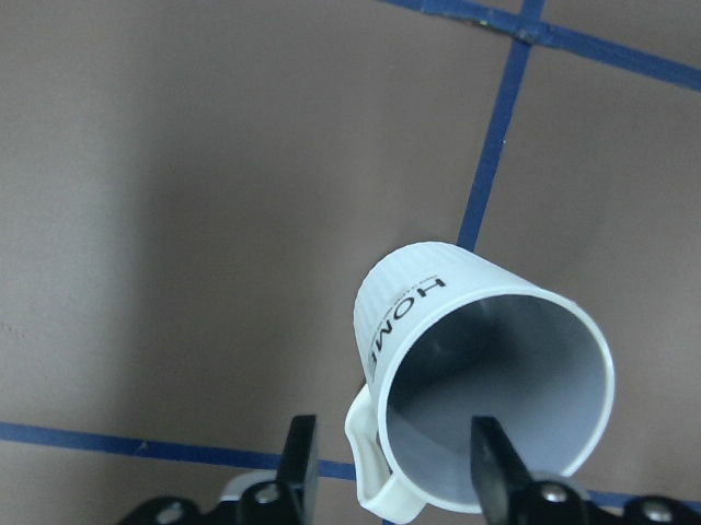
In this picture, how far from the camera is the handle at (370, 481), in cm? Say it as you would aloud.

twenty-one centimetres

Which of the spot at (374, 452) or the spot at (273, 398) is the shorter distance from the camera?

the spot at (374, 452)

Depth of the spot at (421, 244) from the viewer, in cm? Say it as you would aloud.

twenty-six centimetres

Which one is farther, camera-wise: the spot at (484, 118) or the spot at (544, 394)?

the spot at (484, 118)

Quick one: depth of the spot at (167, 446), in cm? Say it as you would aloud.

twenty-seven centimetres

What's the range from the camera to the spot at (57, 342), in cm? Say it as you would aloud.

twenty-five centimetres

